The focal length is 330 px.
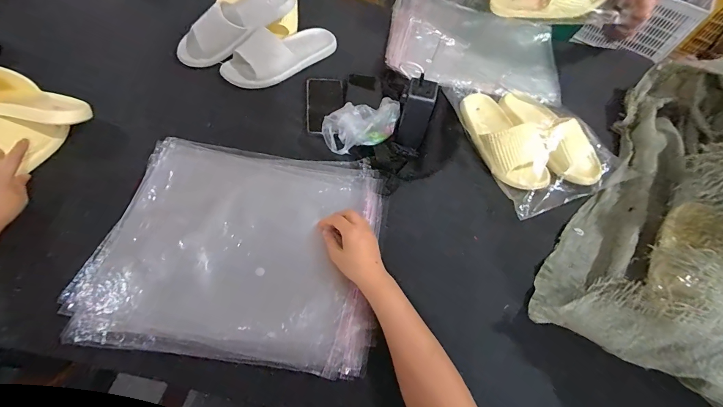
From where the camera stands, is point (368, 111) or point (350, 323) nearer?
point (350, 323)

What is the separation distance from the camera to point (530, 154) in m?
0.603

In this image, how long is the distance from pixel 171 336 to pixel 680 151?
956mm

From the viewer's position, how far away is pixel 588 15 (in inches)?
28.81

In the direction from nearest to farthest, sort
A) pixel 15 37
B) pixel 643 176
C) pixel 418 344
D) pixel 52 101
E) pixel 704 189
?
pixel 418 344
pixel 704 189
pixel 52 101
pixel 643 176
pixel 15 37

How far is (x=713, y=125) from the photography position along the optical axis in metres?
0.677

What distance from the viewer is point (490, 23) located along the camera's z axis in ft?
2.644

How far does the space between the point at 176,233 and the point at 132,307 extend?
11.6 centimetres

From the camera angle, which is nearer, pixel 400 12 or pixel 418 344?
pixel 418 344

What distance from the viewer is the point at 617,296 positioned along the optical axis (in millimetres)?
413

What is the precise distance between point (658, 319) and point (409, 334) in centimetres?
28.5

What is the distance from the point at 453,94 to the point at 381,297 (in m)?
0.493

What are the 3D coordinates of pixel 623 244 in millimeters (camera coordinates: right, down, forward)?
(434, 67, 547)

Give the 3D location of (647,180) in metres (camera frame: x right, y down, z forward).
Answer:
(0.527, -0.043, 0.609)

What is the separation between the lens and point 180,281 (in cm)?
47.3

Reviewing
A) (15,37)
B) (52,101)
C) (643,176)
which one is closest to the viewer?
(52,101)

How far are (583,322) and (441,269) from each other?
7.85 inches

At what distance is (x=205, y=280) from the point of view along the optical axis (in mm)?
477

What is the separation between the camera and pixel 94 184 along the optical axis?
0.621m

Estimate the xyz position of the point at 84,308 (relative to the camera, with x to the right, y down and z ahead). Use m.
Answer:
(-0.366, 0.138, 0.437)

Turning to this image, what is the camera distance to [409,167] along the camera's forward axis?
60.9cm

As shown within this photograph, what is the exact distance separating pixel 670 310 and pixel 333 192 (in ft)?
1.514

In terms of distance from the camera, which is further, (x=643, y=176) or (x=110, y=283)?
(x=643, y=176)
